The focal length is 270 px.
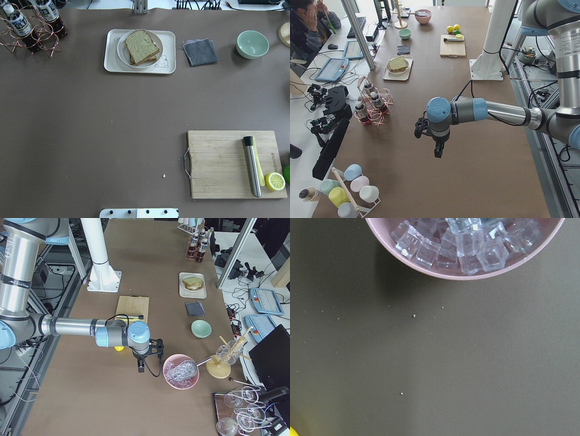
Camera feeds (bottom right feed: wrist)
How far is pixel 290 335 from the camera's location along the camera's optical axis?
1.127 ft

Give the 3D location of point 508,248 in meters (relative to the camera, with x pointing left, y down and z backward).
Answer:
(-0.071, -0.076, -0.260)

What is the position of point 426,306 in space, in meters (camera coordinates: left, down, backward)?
(0.011, -0.026, -0.340)

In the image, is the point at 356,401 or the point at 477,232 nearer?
the point at 477,232

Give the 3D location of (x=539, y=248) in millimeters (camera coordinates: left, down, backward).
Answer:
(-93, -70, -240)

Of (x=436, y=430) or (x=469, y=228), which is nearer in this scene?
(x=469, y=228)

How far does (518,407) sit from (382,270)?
243 millimetres

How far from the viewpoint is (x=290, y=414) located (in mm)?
346

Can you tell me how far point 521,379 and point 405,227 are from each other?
0.228 meters

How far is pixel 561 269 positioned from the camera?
0.335 metres

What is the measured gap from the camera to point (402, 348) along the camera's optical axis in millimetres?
342

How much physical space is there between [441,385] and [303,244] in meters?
0.256

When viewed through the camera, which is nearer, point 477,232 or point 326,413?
point 477,232

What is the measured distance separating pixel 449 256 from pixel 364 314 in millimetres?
134

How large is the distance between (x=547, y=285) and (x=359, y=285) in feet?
0.781

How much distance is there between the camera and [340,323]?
34.2 centimetres

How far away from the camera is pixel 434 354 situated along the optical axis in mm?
341

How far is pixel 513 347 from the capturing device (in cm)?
33.9

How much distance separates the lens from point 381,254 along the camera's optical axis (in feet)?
1.112

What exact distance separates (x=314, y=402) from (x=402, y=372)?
0.123 metres

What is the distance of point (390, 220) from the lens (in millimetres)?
290
